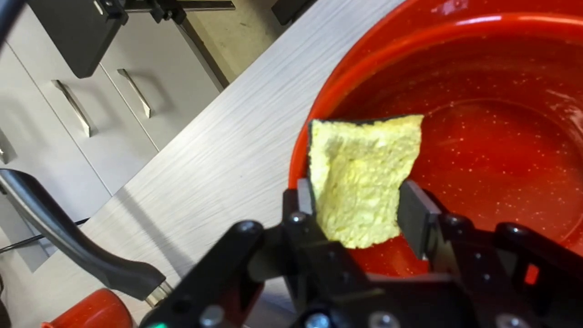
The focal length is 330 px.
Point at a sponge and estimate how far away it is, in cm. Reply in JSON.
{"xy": [366, 157], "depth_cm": 15.5}
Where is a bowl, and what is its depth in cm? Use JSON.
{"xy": [487, 150], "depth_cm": 17.3}
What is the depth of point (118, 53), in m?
1.076
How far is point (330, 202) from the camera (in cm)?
15.9
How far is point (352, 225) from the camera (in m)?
0.164
